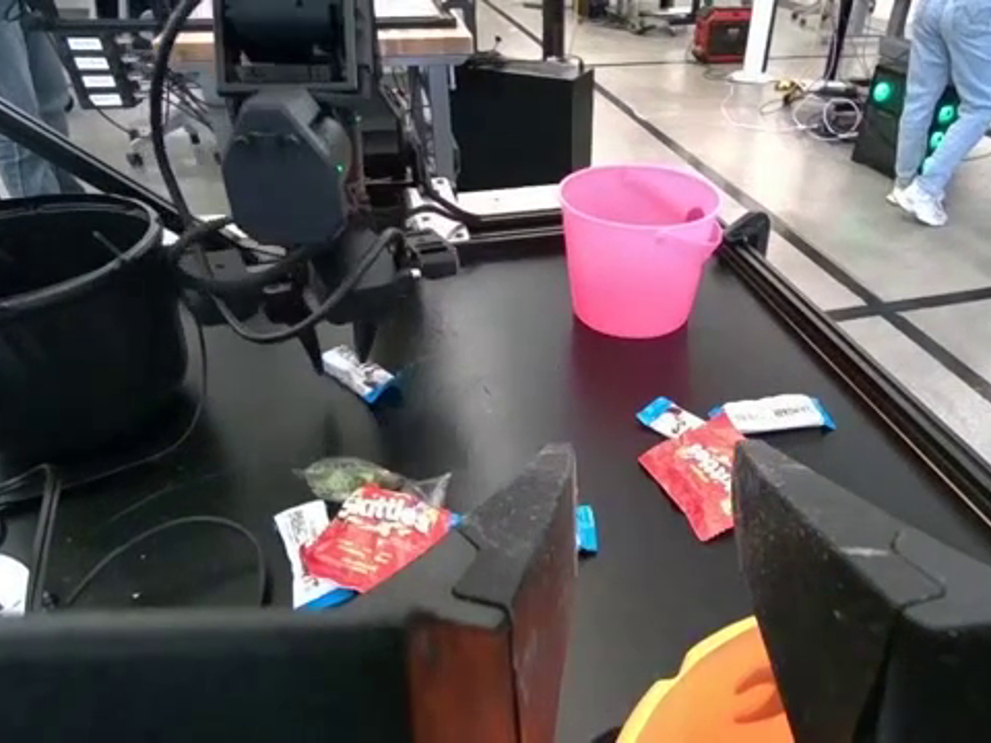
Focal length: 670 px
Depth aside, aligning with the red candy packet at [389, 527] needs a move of 13 cm left and 17 cm down.
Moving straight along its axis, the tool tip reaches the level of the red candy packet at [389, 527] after 24 cm.
